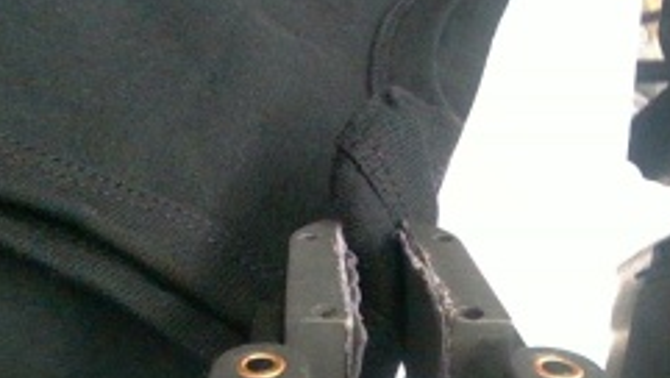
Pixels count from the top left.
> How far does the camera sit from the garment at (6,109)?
Approximately 0.097 m.
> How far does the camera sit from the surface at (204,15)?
Approximately 0.140 m.
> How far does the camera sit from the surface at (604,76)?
Approximately 0.229 m.
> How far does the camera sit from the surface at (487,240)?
Approximately 0.172 m.
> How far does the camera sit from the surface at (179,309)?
Approximately 0.095 m.
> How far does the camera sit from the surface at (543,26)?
Approximately 0.225 m.
